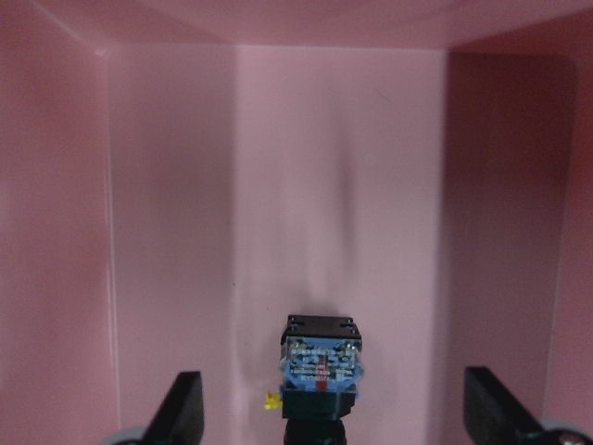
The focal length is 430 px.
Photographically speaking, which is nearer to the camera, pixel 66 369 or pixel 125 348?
pixel 66 369

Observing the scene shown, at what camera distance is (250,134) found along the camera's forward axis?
0.655 feet

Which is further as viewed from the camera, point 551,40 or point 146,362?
point 146,362

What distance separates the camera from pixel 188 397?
0.422ft

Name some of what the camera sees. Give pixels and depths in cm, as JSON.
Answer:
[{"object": "tray walls", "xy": [56, 233], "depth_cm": 16.5}]

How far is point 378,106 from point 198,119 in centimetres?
8.3

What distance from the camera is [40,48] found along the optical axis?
0.501 ft

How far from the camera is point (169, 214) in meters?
0.20

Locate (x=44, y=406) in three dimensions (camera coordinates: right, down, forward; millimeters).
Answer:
(-94, 68, 159)

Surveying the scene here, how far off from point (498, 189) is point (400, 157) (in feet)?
0.16

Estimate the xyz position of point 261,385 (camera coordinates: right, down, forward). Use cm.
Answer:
(-1.8, 8.0, 21.5)

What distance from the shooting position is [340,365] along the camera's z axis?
184 mm

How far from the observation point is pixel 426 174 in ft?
0.66

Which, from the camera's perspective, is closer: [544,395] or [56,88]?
[56,88]

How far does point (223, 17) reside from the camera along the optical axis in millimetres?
166

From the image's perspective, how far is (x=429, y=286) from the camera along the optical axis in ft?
0.69

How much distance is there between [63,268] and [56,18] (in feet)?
0.31

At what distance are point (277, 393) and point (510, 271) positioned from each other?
0.13 m
